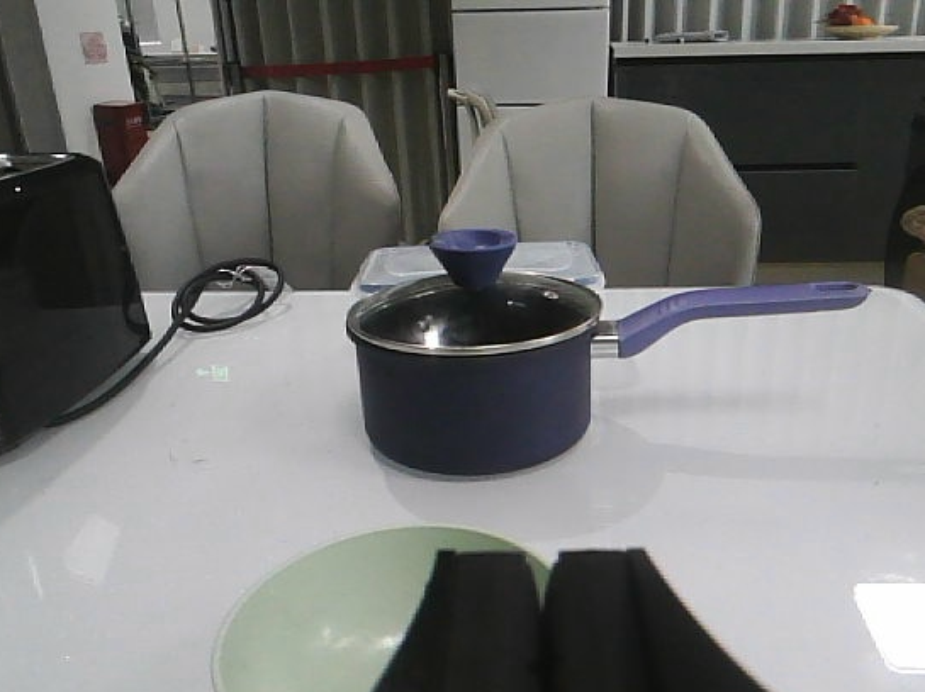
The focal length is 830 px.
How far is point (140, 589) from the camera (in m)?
0.439
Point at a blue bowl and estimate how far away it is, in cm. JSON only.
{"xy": [472, 255], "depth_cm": 54.5}
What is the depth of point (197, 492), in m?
0.529
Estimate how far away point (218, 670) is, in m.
0.301
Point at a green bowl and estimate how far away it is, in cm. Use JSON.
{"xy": [306, 643], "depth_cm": 37.8}
